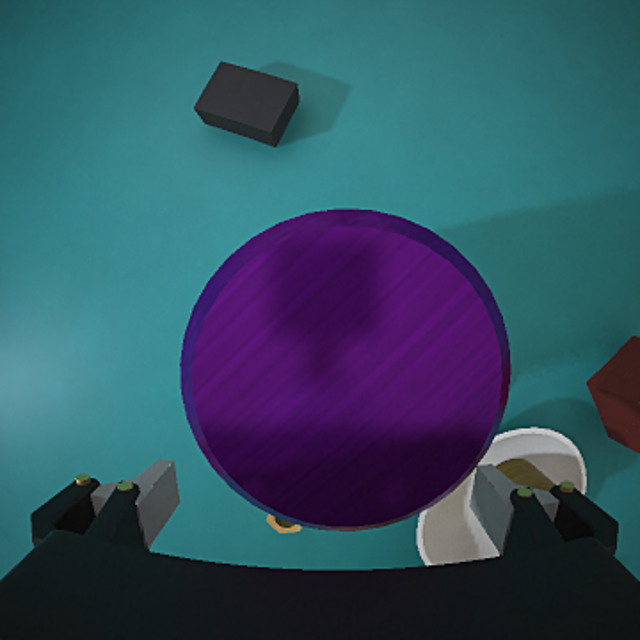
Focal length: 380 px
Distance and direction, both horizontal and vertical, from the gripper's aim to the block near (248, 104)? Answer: Left: 3.7 centimeters; up: 15.4 centimeters.
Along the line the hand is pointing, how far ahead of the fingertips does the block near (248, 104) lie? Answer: 5.8 centimeters.
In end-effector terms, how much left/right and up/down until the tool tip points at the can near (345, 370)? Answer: Right: 0.4 centimeters; up: 5.2 centimeters.
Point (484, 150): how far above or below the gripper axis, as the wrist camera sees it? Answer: Up: 14.1 centimeters.
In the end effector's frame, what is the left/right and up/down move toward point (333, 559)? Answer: Right: 0.4 centimeters; down: 9.5 centimeters.
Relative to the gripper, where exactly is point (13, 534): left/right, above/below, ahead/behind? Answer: Left: 25.2 centimeters; down: 12.2 centimeters; forward: 7.3 centimeters.
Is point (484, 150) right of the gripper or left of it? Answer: Right.
